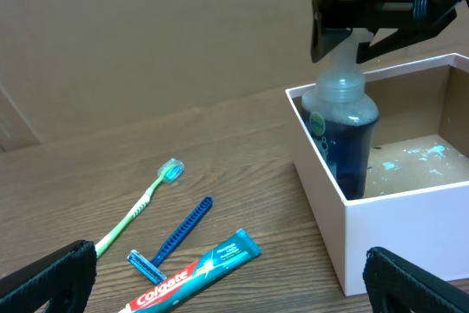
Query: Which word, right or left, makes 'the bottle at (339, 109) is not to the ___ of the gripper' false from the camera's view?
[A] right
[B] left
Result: [A]
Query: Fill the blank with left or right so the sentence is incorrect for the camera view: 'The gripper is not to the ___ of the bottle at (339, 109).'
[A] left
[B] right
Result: [A]
